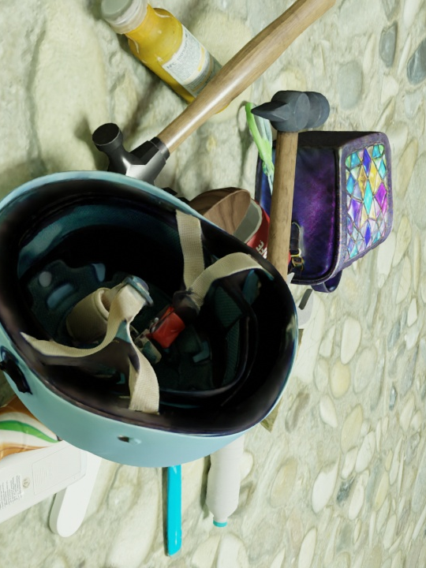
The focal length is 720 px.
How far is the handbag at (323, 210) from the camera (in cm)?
100.3
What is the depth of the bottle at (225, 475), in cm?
97.1
